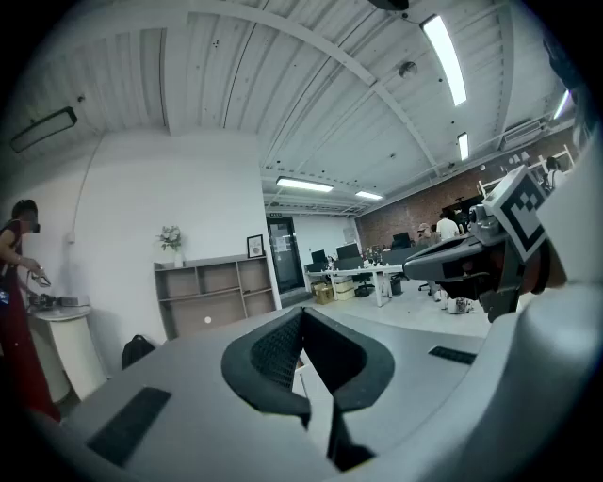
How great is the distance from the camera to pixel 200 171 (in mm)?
1157

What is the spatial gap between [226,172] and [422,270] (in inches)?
65.13

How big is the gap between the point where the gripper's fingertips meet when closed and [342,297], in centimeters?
372.7

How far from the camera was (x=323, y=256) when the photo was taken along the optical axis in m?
3.91

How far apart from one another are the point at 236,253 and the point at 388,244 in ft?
18.35

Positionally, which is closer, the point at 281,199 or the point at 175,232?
the point at 175,232

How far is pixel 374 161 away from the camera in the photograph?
2782 mm

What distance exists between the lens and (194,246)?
1.03 m

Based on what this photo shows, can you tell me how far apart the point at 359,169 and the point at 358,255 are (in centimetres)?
203.7

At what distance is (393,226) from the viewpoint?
16.229ft

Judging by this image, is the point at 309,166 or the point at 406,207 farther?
the point at 406,207

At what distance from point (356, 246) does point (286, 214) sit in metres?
2.73

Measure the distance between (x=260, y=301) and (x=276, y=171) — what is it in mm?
2327

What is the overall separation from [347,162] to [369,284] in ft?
10.62

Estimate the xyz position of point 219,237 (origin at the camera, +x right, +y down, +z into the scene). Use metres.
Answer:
(-0.732, -0.011, 1.155)

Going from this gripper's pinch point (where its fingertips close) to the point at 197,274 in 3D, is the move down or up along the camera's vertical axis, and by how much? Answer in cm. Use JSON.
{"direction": "down", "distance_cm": 21.3}

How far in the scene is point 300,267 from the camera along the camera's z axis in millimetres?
4644

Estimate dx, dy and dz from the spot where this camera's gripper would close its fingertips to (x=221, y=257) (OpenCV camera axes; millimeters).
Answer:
(-699, 107, 1022)

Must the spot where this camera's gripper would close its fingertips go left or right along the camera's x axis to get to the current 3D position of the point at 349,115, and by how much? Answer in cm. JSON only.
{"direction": "right", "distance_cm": 60.0}

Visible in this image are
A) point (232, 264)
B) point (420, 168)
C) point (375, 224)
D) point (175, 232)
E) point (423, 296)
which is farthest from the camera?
point (375, 224)

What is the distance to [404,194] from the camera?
4.45m

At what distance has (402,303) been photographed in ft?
7.32

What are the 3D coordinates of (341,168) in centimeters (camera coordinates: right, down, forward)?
(88.5, -158.9, 292.8)

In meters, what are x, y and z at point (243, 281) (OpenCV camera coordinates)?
(-0.514, 0.380, 1.175)

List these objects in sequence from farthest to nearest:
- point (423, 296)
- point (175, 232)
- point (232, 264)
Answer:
point (423, 296) > point (232, 264) > point (175, 232)

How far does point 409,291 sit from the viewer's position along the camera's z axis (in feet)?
8.85
